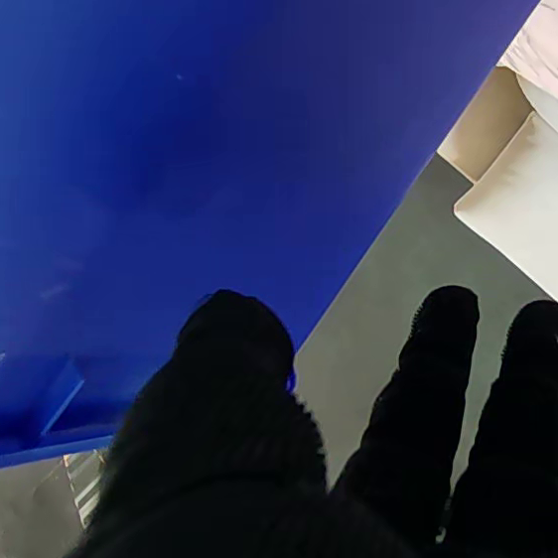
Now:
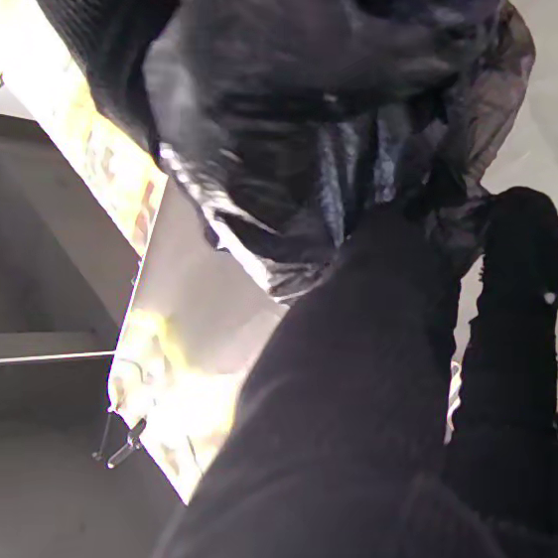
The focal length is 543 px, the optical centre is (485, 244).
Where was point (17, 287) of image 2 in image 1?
out of view
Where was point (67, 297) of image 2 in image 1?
out of view
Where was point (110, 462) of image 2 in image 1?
out of view
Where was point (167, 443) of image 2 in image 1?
out of view
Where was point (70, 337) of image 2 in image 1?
out of view
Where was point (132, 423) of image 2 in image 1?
out of view
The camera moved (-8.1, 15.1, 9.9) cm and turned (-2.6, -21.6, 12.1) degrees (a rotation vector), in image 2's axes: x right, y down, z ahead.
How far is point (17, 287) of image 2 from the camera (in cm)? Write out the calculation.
Match in image 1: out of view, so can't triangulate
Estimated depth ≈ 382.2 cm
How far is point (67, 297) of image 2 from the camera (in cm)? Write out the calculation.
Match in image 1: out of view, so can't triangulate
Estimated depth ≈ 352.7 cm
